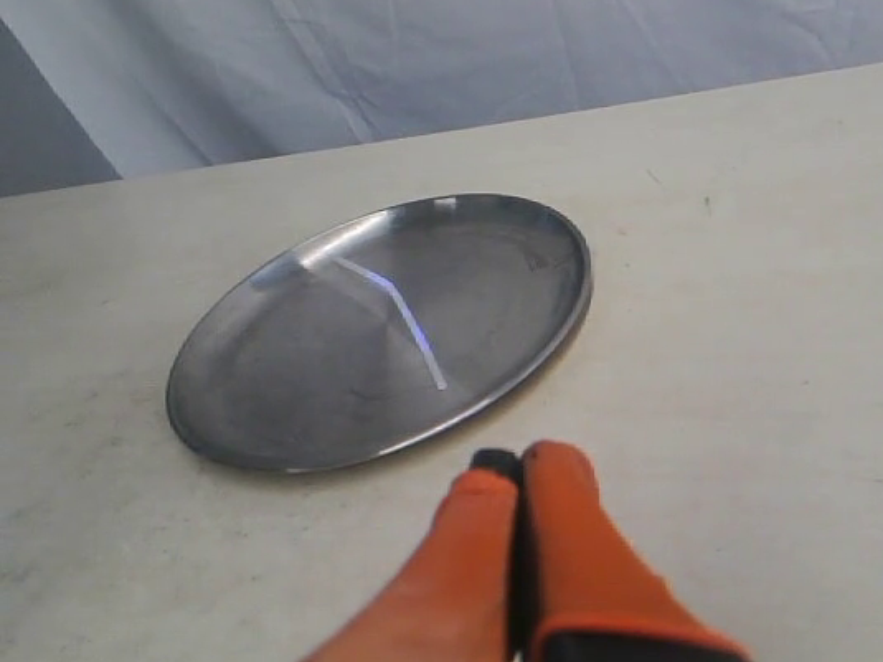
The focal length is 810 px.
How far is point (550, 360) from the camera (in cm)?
42.0
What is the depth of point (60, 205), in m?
0.851
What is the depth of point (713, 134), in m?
0.581
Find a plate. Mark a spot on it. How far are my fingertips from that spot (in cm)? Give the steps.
Where the fingertips would meet: at (522, 508), depth ≈ 12.0 cm
Plate: at (283, 400), depth ≈ 45.8 cm
Ahead = object depth − fingertip depth = 45.8 − 12.0 = 33.8 cm
Right of the fingertips ≈ -13.6 cm
Down from the fingertips ≈ 2.9 cm
Straight-line distance = √(ahead² + right² + down²) = √(33.8² + (-13.6)² + 2.9²) = 36.5 cm
